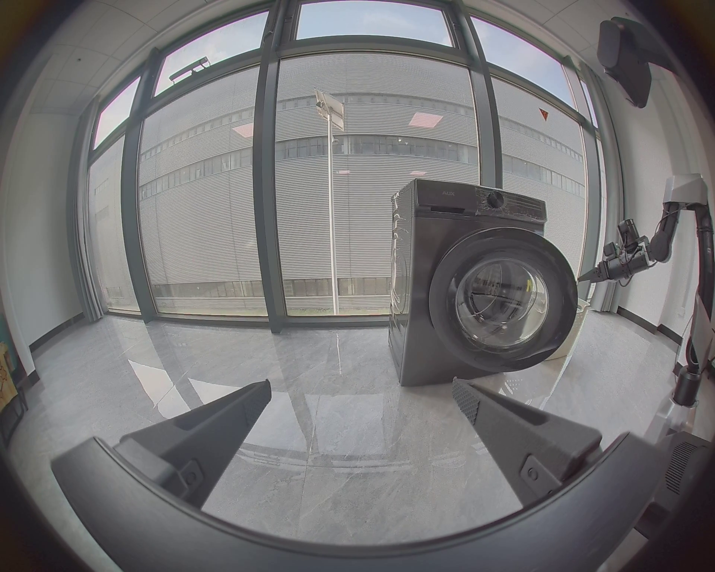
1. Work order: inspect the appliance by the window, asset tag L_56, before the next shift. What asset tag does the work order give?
The asset tag given is L_56.
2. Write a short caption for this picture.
A robot gripper faces a dark appliance in a bright room with tall windows.
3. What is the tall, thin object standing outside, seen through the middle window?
A lamp post
4. distance from the machine located at 447,283 to the surface at 383,322? Use a full sentence.
The surface at 383,322 lies at a distance from the machine located at 447,283 of about 78.7 centimetres.
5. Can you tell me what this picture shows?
A fisheye view from a gripper shows a dark front-loading washing machine on a shiny grey tiled floor, with a robot arm to its right and large windows looking out on a grey building.
